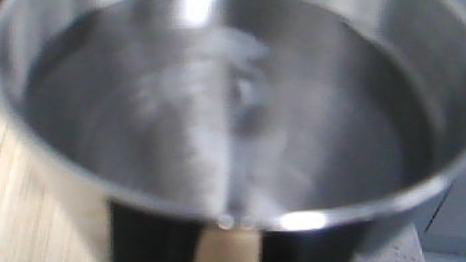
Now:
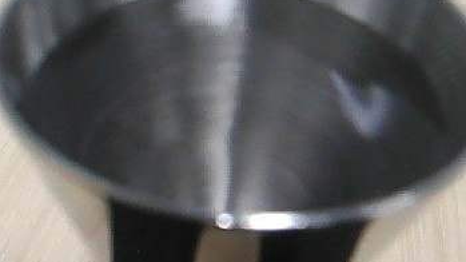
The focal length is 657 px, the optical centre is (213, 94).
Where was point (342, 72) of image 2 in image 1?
moved
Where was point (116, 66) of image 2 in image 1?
moved
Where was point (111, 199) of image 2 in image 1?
on the gripper
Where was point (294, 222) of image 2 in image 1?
on the gripper
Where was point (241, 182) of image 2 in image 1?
moved
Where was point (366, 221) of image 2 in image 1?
on the gripper
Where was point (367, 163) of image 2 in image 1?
on the gripper
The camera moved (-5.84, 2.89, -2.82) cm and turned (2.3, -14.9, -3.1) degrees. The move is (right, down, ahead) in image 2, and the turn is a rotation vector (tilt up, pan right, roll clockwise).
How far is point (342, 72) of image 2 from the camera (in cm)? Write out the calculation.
In image 1: it moved, so can't triangulate
Depth by eye: about 9.2 cm
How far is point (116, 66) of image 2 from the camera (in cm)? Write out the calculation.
In image 1: it moved, so can't triangulate
Depth by eye: about 8.5 cm
